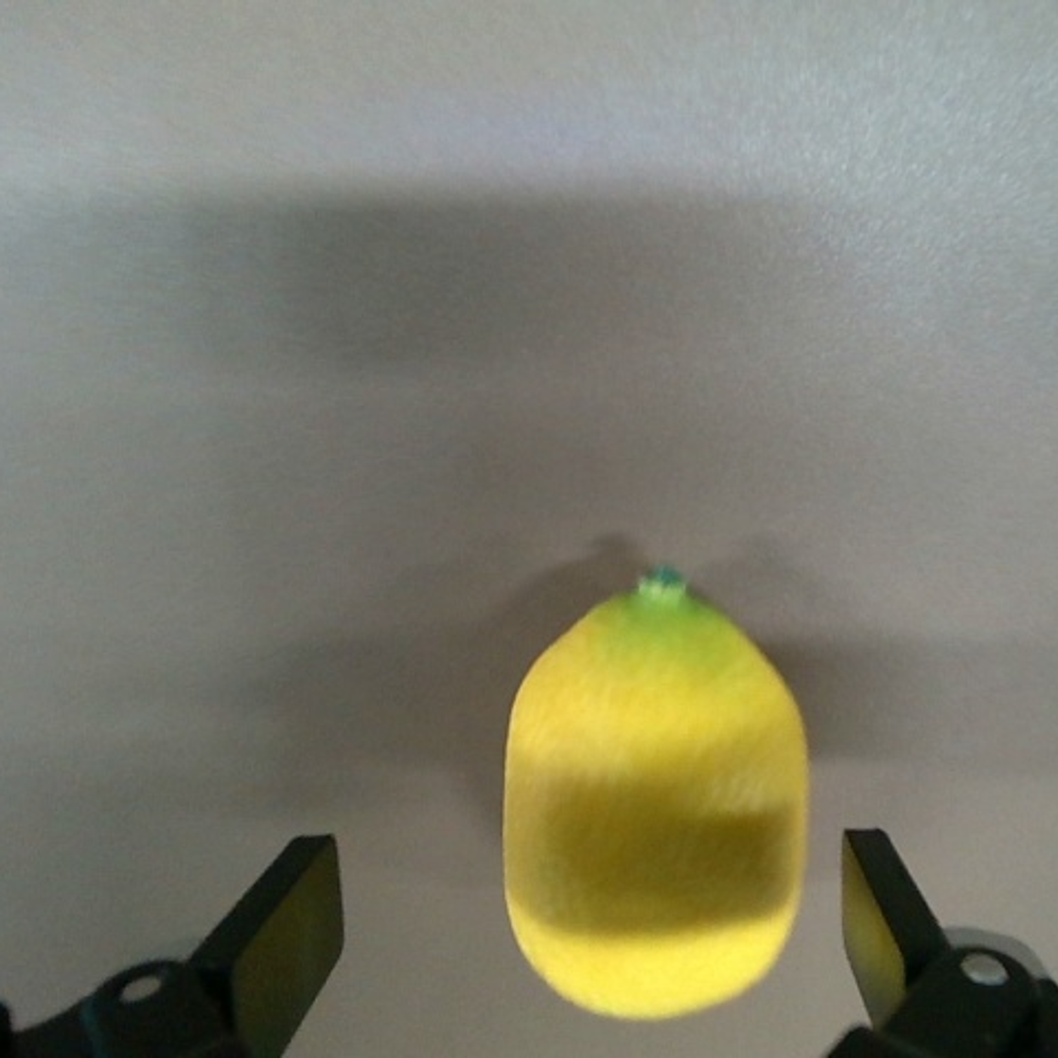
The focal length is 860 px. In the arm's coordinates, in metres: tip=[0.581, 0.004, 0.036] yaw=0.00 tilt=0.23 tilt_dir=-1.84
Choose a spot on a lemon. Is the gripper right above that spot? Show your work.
Lemon: pixel (655, 816)
Going straight down, the gripper lands at: (592, 842)
Error right in the image ≈ 0.013 m
Error up in the image ≈ 0.019 m
Image right, in the arm's axes = (cos(yaw), sin(yaw)) = (cos(0.00), sin(0.00)) = (1.000, 0.000)
Image up, in the arm's axes = (-sin(yaw), cos(yaw)) = (0.000, 1.000)
Move = error right * image right + error up * image up = 0.013 * (1.000, 0.000) + 0.019 * (0.000, 1.000) = (0.013, 0.019) m
New position = tip + move = (0.581, 0.004) + (0.013, 0.019) = (0.594, 0.023) m
Length of the move = sqrt(0.013^2 + 0.019^2) = 0.023 m
Lined up (within 0.02 m)? 0.023 >= 0.02, so no
